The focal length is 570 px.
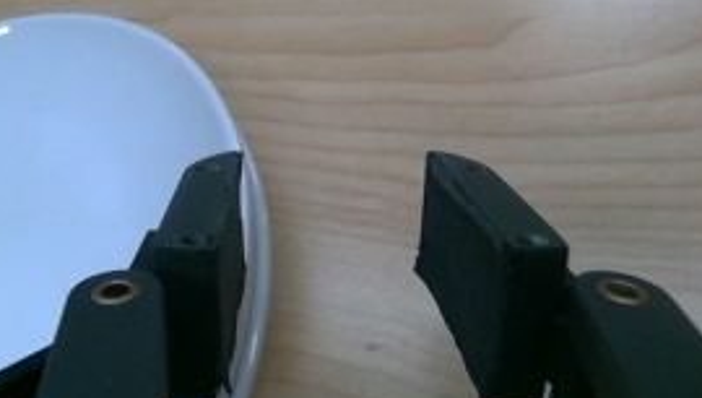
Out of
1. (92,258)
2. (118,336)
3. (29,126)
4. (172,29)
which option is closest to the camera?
(118,336)

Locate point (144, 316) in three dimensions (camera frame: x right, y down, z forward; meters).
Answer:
(-0.024, 0.014, 0.064)

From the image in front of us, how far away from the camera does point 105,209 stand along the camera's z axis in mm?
168

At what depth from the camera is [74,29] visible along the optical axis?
185 mm

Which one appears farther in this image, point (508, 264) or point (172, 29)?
point (172, 29)

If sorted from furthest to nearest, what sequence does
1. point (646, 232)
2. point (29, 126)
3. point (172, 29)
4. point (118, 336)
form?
point (172, 29) → point (29, 126) → point (646, 232) → point (118, 336)

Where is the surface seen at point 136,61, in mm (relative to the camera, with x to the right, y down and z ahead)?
(-70, -45, 175)

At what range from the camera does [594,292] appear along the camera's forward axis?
0.073 m

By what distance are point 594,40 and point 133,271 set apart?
151mm

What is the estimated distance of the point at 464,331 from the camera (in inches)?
3.49

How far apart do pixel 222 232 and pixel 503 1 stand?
0.145 metres

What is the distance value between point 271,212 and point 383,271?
3.7cm

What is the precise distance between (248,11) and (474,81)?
0.092 m

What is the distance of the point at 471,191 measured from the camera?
8.8cm

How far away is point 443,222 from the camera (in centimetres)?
9.4

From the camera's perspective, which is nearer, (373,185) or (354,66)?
(373,185)

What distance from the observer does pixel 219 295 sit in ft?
0.245

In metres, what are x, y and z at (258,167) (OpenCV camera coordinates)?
(-0.028, -0.010, 0.170)

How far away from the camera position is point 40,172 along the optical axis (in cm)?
17.8

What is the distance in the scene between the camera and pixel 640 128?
15.3 cm

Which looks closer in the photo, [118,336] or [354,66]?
[118,336]

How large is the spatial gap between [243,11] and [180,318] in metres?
0.163

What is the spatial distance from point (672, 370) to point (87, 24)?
0.190 m
